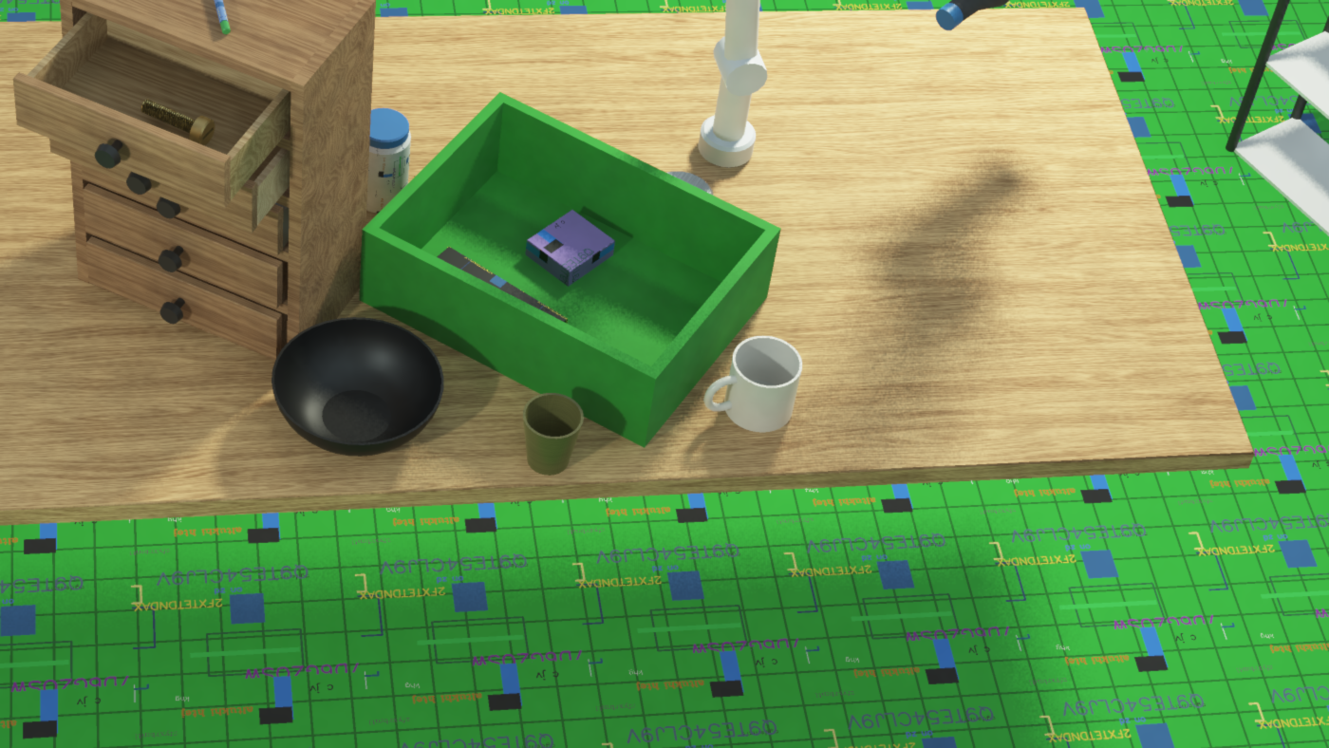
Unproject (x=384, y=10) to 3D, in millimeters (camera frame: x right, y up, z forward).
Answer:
(-500, 650, 4902)

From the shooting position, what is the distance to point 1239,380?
178.02 inches

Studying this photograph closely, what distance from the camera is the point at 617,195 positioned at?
3.375 meters

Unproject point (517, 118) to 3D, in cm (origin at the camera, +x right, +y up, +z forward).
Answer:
(-18.1, 31.6, 338.2)

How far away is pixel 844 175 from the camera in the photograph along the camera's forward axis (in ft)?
11.598

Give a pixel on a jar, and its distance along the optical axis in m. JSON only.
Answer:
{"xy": [387, 157], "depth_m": 3.316}

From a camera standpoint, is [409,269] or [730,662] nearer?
[409,269]

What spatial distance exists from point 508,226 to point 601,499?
0.887 m

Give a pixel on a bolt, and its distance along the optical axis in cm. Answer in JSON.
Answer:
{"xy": [196, 127], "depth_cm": 289.9}

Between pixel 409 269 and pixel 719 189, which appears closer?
pixel 409 269

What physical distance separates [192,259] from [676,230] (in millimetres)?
602

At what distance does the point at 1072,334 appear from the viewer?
3.387 m

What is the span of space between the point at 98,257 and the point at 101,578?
91.6 centimetres

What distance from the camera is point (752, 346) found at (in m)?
3.223

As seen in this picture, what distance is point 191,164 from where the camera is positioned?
9.306 ft

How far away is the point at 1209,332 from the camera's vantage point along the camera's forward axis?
15.054 feet

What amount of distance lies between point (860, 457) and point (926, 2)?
205.2cm

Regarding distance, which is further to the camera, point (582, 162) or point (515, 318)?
point (582, 162)

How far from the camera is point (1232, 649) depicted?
4.138 m
